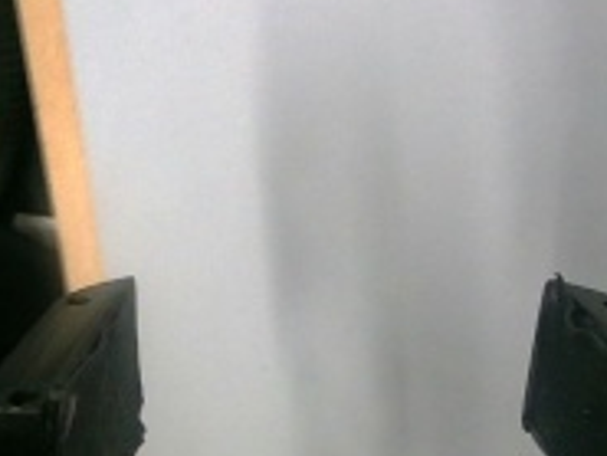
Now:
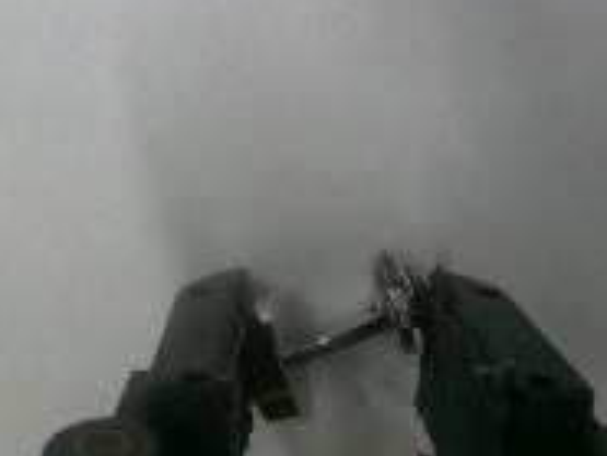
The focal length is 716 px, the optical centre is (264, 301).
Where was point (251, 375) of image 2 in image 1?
on the gripper
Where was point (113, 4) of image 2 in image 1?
out of view
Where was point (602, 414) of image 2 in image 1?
on the gripper
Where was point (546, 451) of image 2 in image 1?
on the gripper
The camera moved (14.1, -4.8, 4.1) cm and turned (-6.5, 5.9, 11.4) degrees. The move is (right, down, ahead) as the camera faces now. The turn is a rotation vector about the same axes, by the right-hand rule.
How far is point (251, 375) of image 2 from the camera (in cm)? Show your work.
In image 1: it moves with the camera, so can't triangulate
Depth by eye ≈ 9.7 cm
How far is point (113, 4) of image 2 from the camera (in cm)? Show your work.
In image 1: out of view, so can't triangulate
Depth by eye ≈ 9.2 cm
